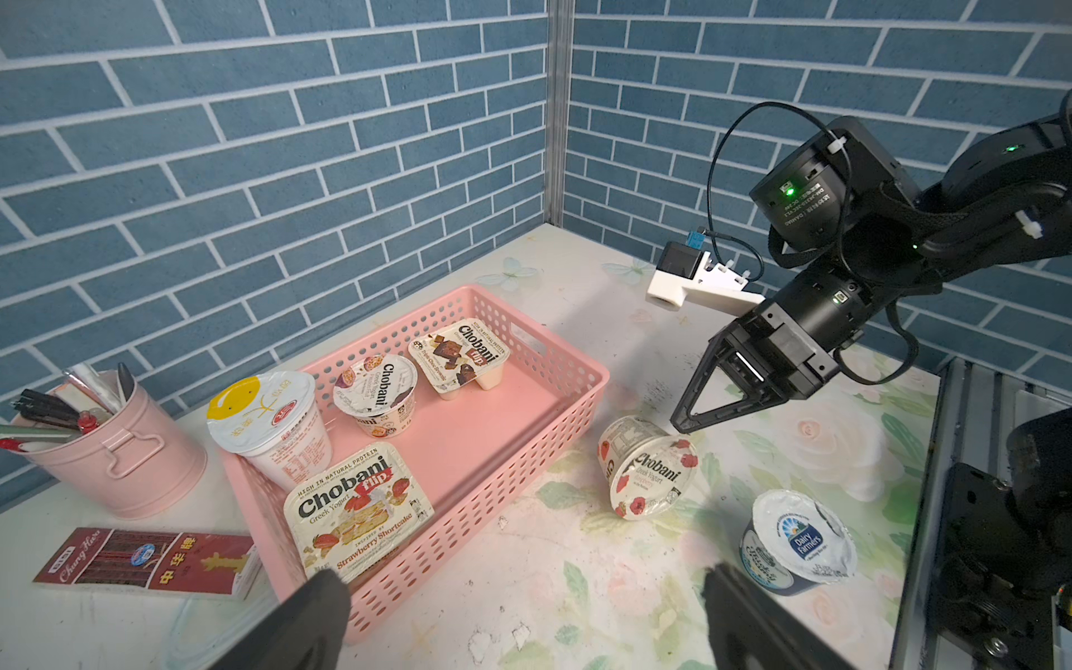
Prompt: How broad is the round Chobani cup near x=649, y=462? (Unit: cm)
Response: 8.5

